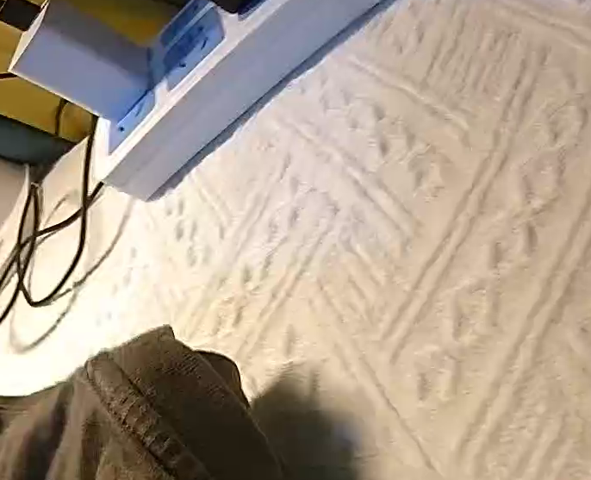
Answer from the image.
<question>Out of the spot at 401,439 and the spot at 134,34, which one is the farther away?</question>
<answer>The spot at 134,34</answer>
<question>Out of the spot at 528,163 and the spot at 7,359, which one is the farther away?</question>
<answer>The spot at 7,359</answer>
<question>Out of the spot at 563,339 and the spot at 361,373, which one is the farther away?</question>
<answer>The spot at 361,373</answer>
<question>In this image, is the spot at 531,220 over 14 centimetres away from the camera? True or false?</question>
<answer>False</answer>
